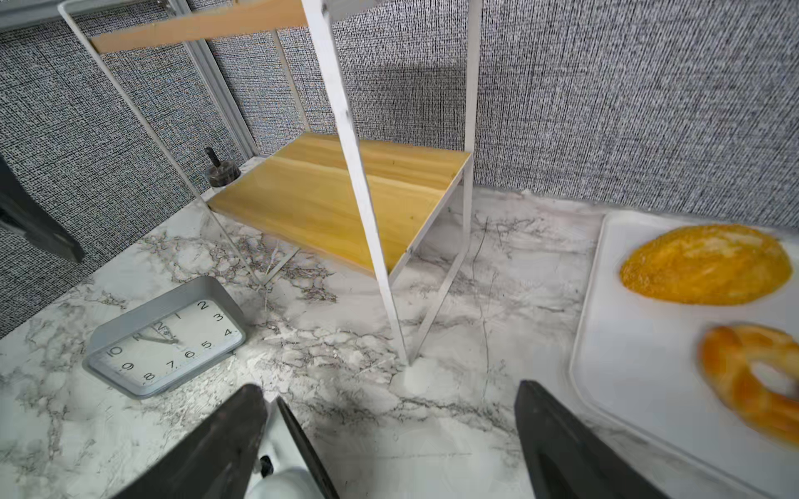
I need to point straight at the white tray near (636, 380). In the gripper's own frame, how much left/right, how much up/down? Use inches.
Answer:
Right 10.2 inches, down 6.5 inches
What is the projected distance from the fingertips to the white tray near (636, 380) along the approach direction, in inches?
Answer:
5.6 inches
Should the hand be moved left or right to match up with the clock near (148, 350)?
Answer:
Left
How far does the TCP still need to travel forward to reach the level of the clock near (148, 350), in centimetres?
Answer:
18.9 centimetres
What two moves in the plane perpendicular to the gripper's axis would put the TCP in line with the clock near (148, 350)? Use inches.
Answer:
Left 11.9 inches, down 7.1 inches
